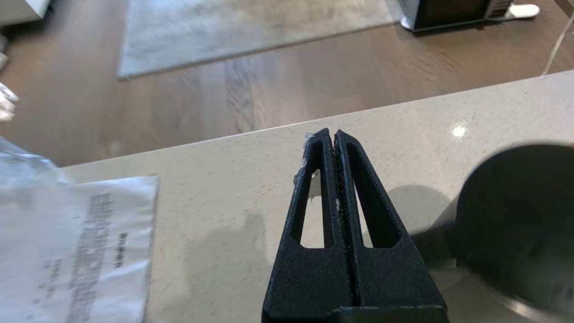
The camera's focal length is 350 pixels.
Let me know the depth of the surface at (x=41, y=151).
1.73 m
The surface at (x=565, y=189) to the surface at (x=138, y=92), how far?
1.92 m
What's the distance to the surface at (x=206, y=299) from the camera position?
0.43 m
